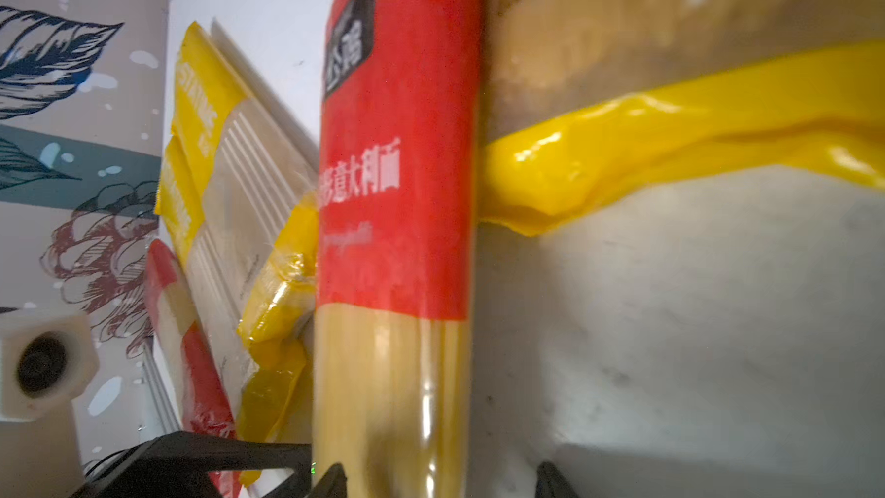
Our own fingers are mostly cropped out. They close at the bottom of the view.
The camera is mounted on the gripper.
- how far forward must the claw go to be level with the yellow pack near x=176, y=195
- 22.4 cm
- Is the target, the yellow pack near x=176, y=195, left or right of where the fingers are?
- left
